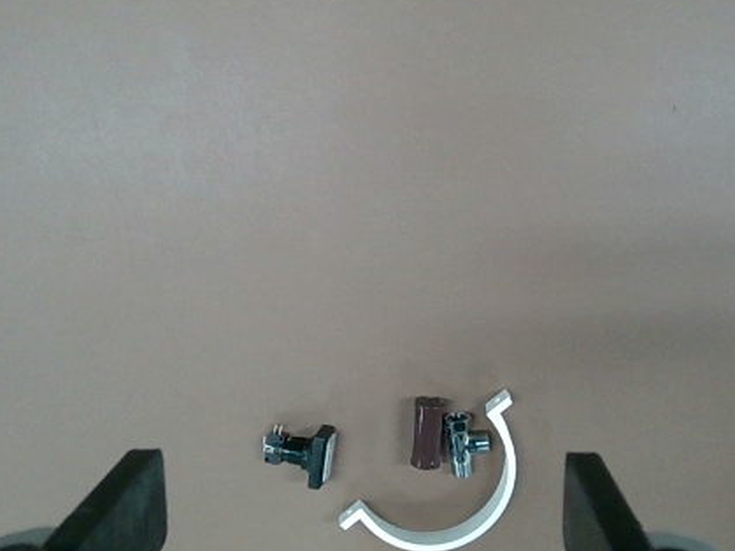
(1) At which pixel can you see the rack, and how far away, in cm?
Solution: I don't see the rack anywhere in the frame.
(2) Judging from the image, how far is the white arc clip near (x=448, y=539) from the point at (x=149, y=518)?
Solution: 54.9 centimeters.
